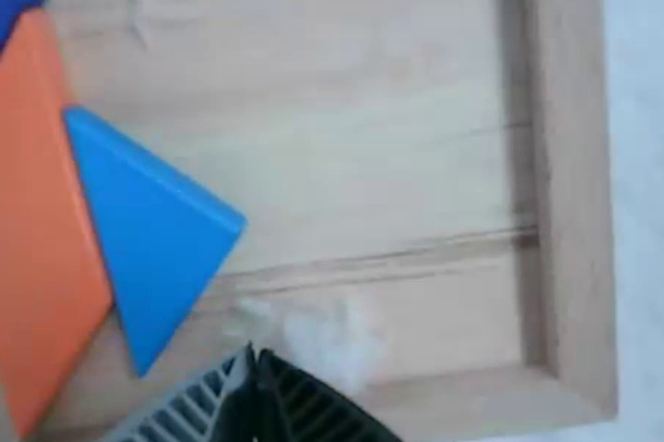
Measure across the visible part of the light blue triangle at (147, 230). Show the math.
True size: about 2.2 cm
Edge pixels: (100, 244), (231, 207)
Size in pixels = sqrt((231 - 100)^2 + (244 - 207)^2) = 136 px
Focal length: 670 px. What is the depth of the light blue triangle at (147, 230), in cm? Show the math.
Distance = focal length * true size / size in pixels = 670 * 2.2 / 136 = 10.8 cm
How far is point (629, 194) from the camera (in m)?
0.114
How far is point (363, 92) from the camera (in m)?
0.109
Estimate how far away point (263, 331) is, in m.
0.124
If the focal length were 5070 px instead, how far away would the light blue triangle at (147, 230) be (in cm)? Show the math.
Distance = focal length * true size / size in pixels = 5070 * 2.2 / 136 = 82.0 cm
